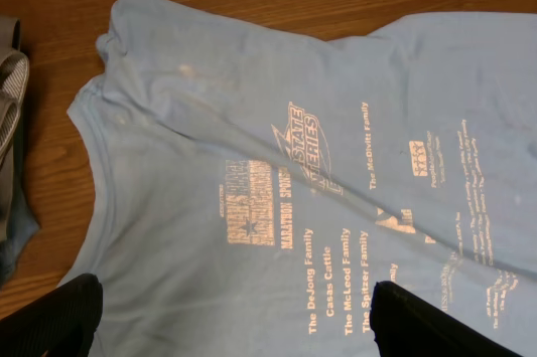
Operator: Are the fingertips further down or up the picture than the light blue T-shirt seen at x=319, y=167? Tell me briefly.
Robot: In the picture, the fingertips appear further down.
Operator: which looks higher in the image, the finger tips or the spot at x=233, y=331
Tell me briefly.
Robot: The finger tips are higher in the image.
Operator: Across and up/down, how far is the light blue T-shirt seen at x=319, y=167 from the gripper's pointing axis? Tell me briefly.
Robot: The gripper should go 0.089m right and 0.076m down.
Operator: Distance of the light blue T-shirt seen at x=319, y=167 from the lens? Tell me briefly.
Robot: Depth: 0.359m.
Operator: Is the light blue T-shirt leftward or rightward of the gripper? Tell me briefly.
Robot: That's right.
